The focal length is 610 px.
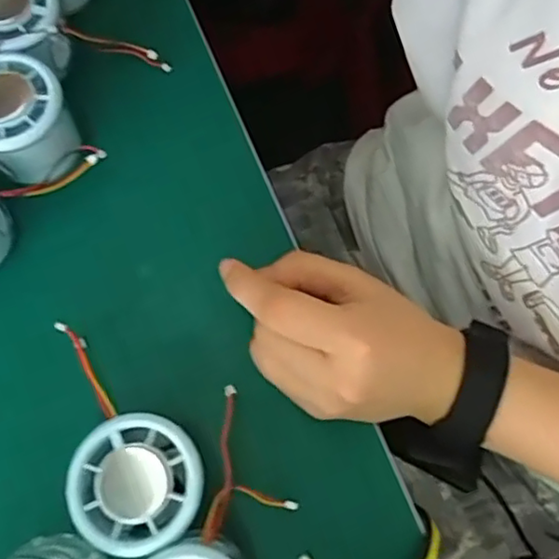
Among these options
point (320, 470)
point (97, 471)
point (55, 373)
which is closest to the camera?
point (97, 471)

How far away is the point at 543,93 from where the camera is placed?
0.260 m

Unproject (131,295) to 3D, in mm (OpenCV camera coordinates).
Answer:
(-85, 9, 355)

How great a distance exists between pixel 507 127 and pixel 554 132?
0.069 ft

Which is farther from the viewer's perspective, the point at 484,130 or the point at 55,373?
the point at 55,373

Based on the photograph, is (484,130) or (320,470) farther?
(320,470)

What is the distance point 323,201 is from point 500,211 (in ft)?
0.760

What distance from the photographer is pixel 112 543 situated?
10.64 inches

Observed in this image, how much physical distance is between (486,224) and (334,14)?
30.48 inches

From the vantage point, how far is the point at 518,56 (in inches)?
10.01

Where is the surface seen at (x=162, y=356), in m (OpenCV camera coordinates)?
(-0.066, 0.043, 0.350)

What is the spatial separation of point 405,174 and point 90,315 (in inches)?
10.50

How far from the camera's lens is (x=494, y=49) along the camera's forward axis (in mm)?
262

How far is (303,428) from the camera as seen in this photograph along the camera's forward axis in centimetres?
34.2

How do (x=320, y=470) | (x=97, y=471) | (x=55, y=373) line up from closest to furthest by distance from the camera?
(x=97, y=471) → (x=320, y=470) → (x=55, y=373)

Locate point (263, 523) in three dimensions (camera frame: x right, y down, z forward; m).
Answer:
(-0.009, 0.125, 0.329)

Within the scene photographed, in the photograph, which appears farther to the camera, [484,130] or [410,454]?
[410,454]

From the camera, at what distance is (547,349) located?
36.8 centimetres

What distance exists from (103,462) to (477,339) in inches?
7.86

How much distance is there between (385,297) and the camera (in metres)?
0.312

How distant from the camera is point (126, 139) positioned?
0.365 meters

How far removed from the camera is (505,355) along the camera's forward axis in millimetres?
332

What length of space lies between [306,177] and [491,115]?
0.965 ft
